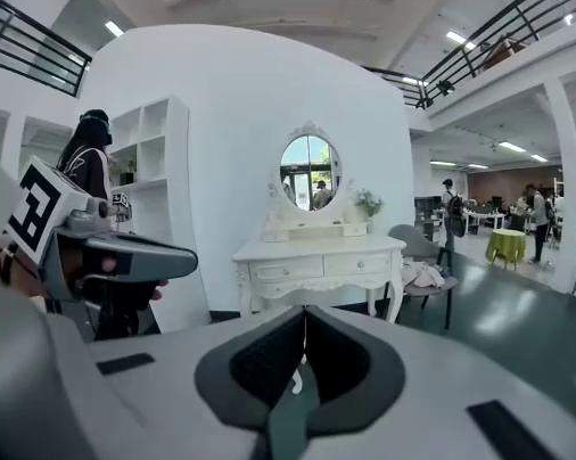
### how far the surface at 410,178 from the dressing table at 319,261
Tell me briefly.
107.0 centimetres

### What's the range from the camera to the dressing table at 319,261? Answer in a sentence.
I'd estimate 90.9 centimetres.

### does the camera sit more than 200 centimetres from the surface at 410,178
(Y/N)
N.

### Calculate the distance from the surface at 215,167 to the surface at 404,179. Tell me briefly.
Around 153.4 centimetres.

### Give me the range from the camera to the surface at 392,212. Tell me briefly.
123.7 centimetres, roughly.

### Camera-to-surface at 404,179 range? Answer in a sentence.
The camera is 119.2 centimetres from the surface at 404,179.

